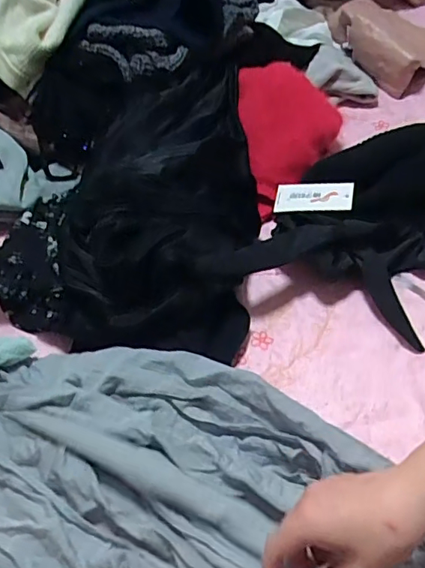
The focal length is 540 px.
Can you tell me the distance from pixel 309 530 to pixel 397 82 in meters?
0.772

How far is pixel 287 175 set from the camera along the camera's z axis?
2.356ft

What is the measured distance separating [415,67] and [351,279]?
451mm

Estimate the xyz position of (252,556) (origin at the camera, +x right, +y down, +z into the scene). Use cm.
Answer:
(3.2, 21.4, 42.9)

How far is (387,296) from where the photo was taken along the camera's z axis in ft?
2.051

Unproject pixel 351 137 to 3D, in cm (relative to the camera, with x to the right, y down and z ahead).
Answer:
(22.3, -23.5, 84.4)

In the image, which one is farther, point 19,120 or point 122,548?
point 19,120

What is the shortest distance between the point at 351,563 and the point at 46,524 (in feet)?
0.905

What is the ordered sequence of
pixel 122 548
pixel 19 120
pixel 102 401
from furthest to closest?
pixel 19 120 > pixel 102 401 > pixel 122 548

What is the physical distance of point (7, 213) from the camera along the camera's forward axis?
0.737m

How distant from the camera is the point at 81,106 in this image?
800mm

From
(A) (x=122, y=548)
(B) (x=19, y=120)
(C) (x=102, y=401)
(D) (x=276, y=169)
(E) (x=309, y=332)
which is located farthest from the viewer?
(B) (x=19, y=120)

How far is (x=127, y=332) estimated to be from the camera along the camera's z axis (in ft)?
1.926

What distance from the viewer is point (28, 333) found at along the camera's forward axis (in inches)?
25.88

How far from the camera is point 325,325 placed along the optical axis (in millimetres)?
623

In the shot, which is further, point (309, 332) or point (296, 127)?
point (296, 127)

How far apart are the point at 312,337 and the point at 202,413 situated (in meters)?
0.156

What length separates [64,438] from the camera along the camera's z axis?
20.69 inches

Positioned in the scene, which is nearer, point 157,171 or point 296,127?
point 157,171

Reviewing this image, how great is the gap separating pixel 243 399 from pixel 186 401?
0.058m

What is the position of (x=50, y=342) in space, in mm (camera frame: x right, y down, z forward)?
(-192, 69, 647)

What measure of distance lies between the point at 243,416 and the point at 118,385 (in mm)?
131

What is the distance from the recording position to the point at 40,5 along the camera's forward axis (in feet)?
2.632
